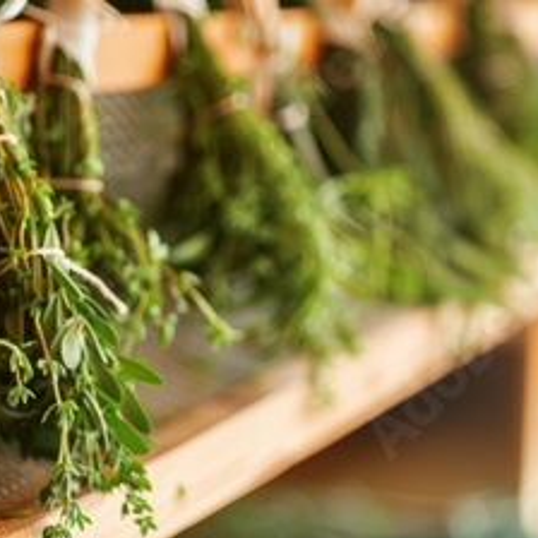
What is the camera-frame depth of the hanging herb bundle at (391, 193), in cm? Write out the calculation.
Edges: (333, 52), (489, 298)
Physical size across the view ≈ 28.4 cm
Apparent size = √((489 − 333)² + (298 − 52)²) = 291 px
Focal length ≈ 1490 px
Distance = focal length × physical size ÷ apparent size = 1490 × 28.4 ÷ 291 = 145.4 cm
